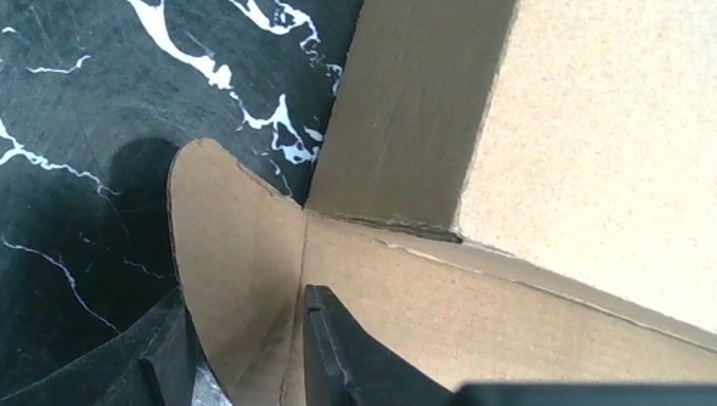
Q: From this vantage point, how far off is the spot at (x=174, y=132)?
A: 14.8 cm.
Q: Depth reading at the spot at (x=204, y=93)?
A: 15.2 cm.
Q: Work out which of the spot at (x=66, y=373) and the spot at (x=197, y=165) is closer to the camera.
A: The spot at (x=66, y=373).
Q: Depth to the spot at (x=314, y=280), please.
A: 16.6 cm.
